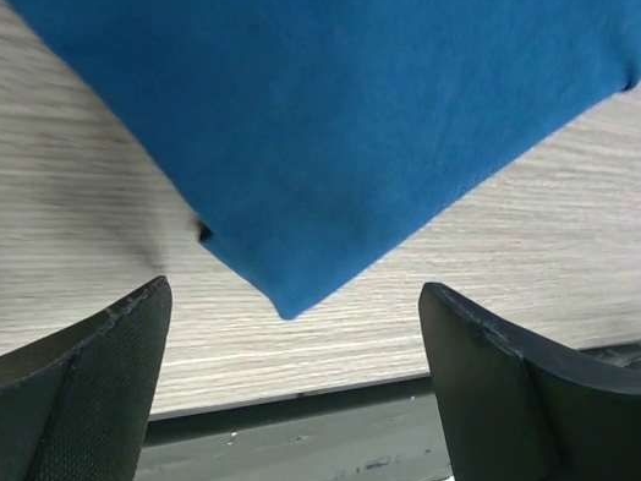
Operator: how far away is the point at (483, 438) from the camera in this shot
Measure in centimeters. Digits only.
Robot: 10.3
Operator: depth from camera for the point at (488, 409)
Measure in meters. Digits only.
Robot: 0.100
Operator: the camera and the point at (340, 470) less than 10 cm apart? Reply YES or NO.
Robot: NO.
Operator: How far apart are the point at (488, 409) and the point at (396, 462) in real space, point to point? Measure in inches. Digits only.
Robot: 9.3
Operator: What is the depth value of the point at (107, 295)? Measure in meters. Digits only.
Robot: 0.149
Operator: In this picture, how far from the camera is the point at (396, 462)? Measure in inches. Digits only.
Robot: 12.2
